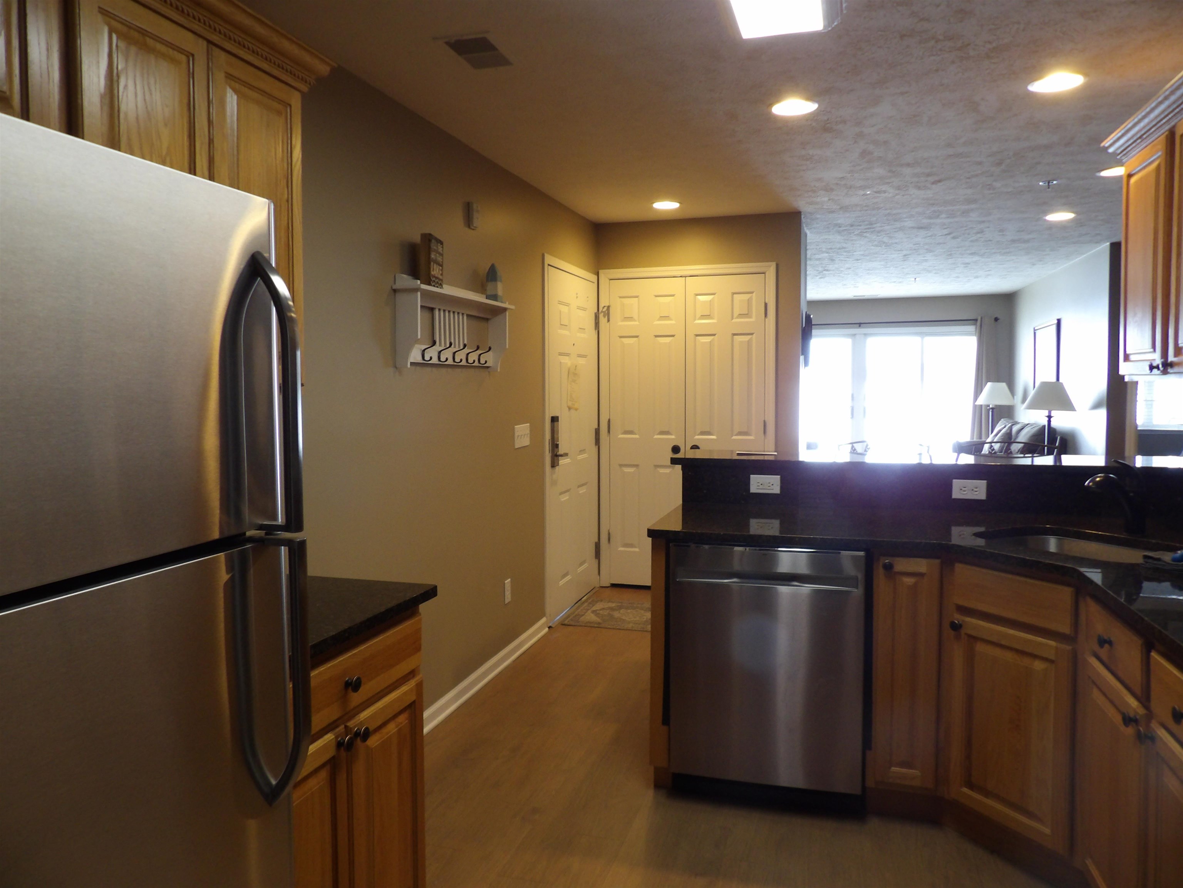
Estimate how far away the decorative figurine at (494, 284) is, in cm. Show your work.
Endpoints: (492, 262), (494, 300)
Actual size ≈ 17.2 cm
Apparent size = √((494 - 492)² + (300 - 262)²) = 38 px
Focal length ≈ 820 px
Distance = focal length · actual size / apparent size = 820 · 17.2 / 38 = 371.2 cm
